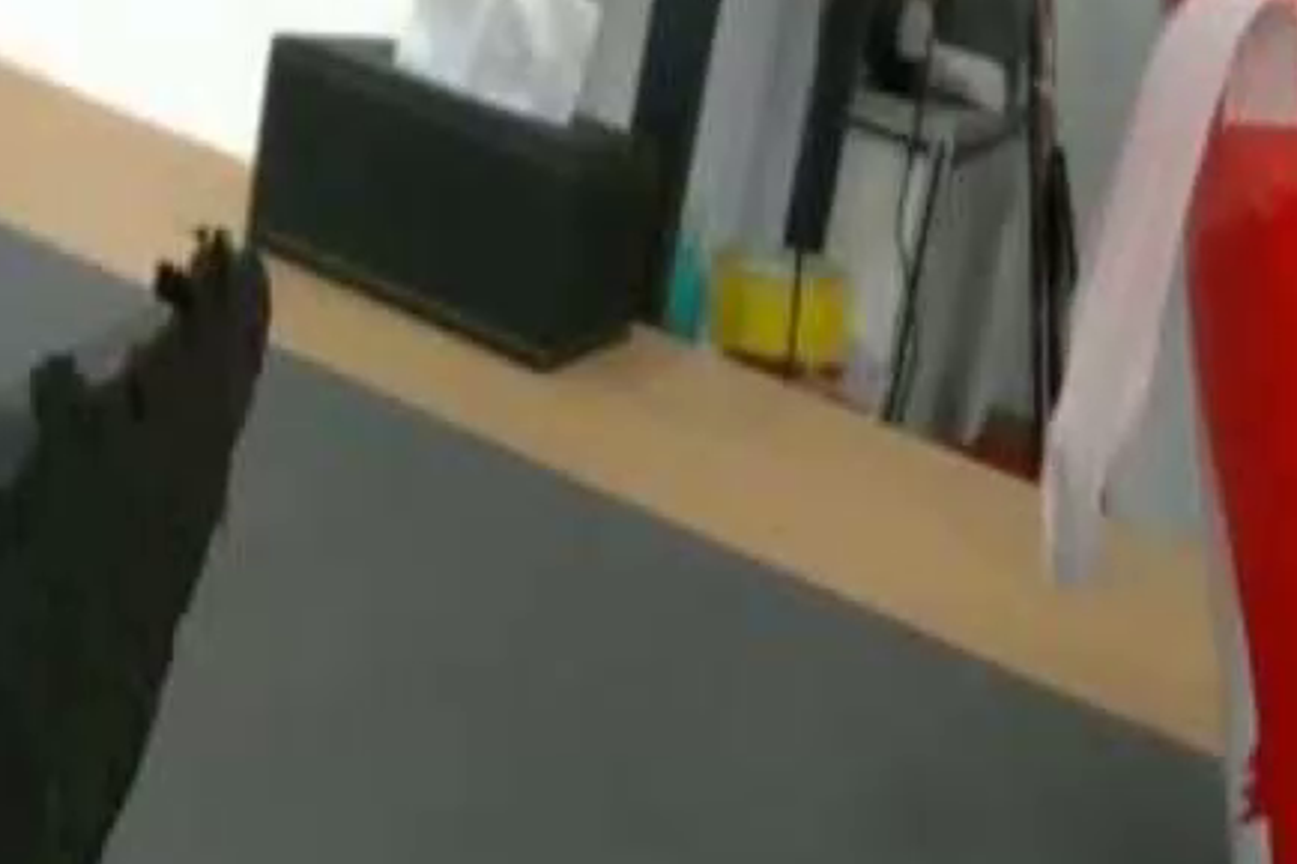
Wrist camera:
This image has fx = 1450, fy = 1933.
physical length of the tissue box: 0.262 metres.
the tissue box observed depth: 0.866 metres.
